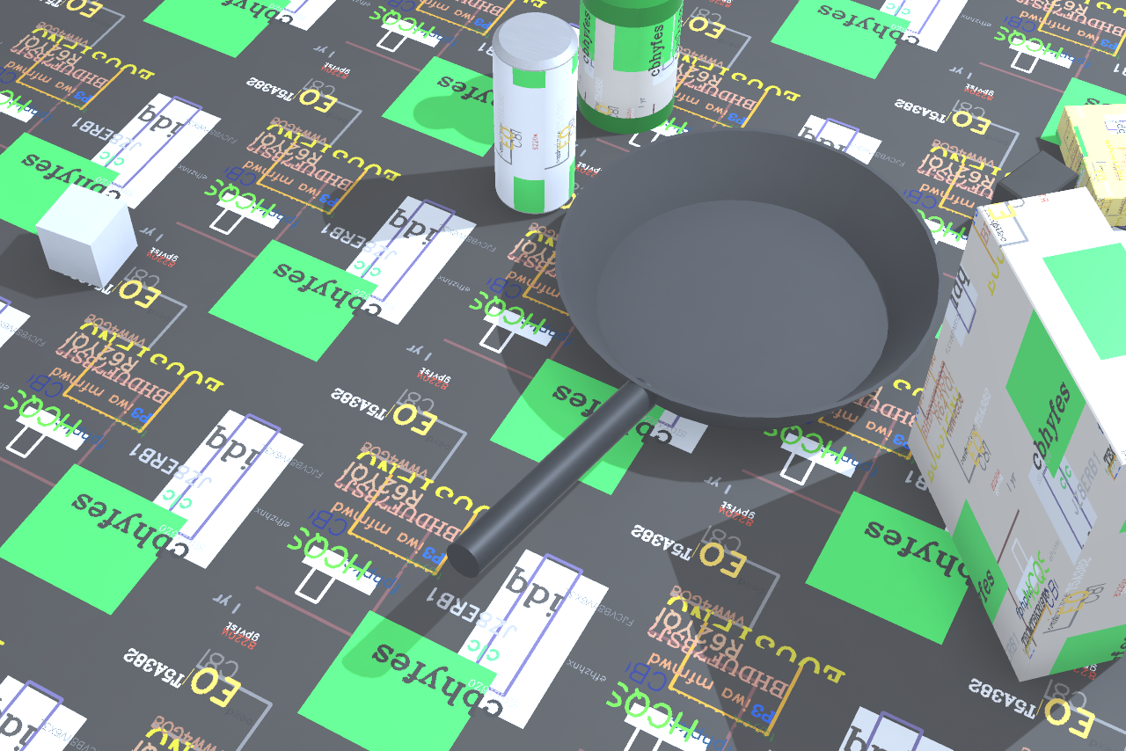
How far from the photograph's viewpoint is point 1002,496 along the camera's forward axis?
910mm

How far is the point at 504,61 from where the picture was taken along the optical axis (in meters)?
1.046

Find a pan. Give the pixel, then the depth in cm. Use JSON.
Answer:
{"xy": [728, 296], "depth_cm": 109.8}

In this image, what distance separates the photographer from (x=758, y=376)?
105.8cm

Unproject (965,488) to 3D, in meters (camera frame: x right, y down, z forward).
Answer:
(0.224, 0.063, 0.957)

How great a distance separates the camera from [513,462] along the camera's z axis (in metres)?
1.021

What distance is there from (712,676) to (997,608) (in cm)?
16.2

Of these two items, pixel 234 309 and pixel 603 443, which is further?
pixel 234 309

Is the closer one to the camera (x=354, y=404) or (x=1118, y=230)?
(x=354, y=404)

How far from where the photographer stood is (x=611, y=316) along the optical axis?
108.7cm

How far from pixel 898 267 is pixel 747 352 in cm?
11.6

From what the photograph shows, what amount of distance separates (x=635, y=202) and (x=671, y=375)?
0.135 metres

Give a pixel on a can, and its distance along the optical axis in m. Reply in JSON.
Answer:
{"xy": [535, 112], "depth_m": 1.068}

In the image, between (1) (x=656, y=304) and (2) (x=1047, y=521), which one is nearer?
(2) (x=1047, y=521)

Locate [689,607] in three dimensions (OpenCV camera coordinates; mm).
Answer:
(71, 130, 961)

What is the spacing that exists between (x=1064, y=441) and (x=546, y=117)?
403 mm

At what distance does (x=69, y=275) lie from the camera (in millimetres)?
1105

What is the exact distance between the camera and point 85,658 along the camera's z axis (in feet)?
3.070

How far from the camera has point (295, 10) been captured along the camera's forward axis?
1.270m
